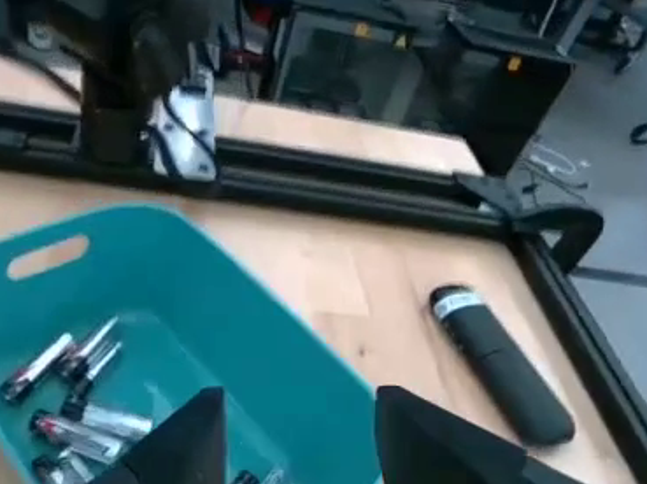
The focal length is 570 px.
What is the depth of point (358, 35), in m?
2.05
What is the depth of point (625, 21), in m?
3.66
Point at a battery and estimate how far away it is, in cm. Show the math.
Location: (18, 386)
Edge pixels: (3, 400), (68, 335)
Apparent span = √((68 - 3)² + (400 - 335)²) = 92 px
Actual span ≈ 5.0 cm
Distance = focal length × actual span / apparent span = 570 × 5.0 / 92 = 31.0 cm
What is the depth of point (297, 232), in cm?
47.3
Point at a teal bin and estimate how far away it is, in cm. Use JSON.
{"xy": [209, 332], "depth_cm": 33.4}
